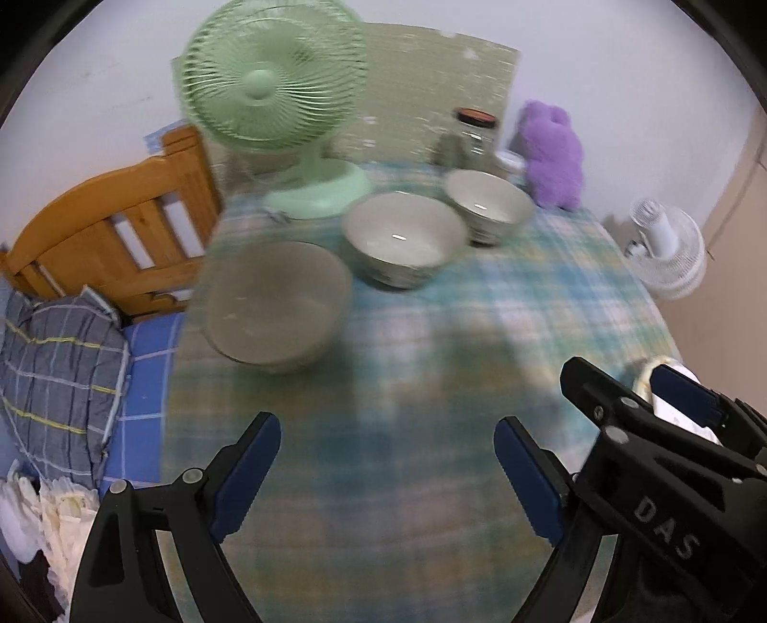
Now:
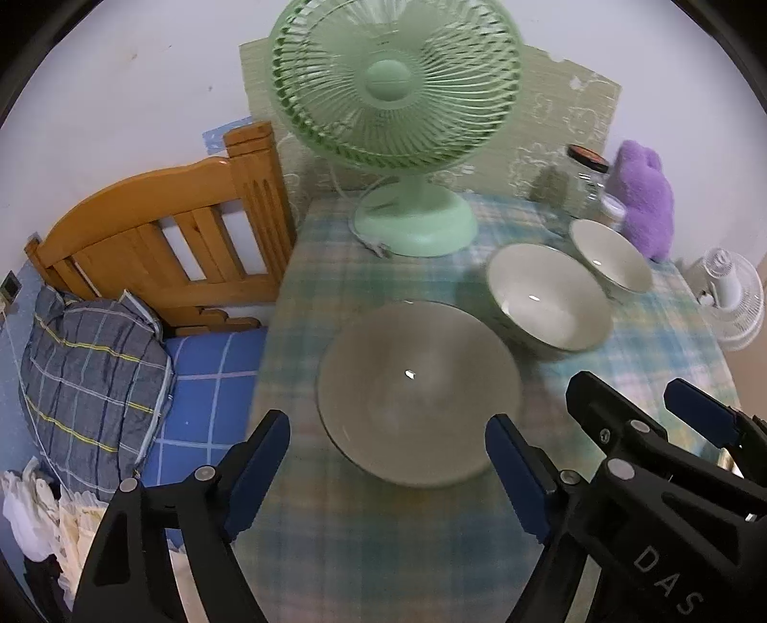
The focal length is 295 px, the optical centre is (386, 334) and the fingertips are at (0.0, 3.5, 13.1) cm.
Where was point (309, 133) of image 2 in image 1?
[211, 129]
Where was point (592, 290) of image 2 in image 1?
[453, 223]
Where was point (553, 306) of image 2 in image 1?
[420, 243]
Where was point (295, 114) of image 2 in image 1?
[201, 116]
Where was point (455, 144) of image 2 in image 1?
[318, 126]
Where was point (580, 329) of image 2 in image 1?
[443, 258]
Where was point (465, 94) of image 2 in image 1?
[318, 86]
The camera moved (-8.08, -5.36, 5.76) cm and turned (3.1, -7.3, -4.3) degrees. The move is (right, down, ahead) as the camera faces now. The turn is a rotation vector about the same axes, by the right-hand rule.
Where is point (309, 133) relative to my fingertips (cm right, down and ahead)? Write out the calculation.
Same point in image 1: (211, 129)
Lens distortion: too large to triangulate
Depth ≈ 20.9 cm
Right of the camera ≈ -6.7 cm
Down from the camera ≈ -17.6 cm
Offset = (right, down, depth) − fingertips = (-6.7, -17.6, 20.9) − (0.0, 3.5, 13.1) = (-6.7, -21.1, 7.8) cm
Is that point where the fingertips would close? no
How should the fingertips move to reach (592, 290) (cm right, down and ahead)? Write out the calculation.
Same point in image 1: (453, 223)
Lens distortion: too large to triangulate
Depth ≈ 23.1 cm
Right of the camera ≈ 19.8 cm
Down from the camera ≈ -4.3 cm
Offset = (right, down, depth) − fingertips = (19.8, -4.3, 23.1) − (0.0, 3.5, 13.1) = (19.8, -7.8, 10.0) cm
Is that point where the fingertips would close? no
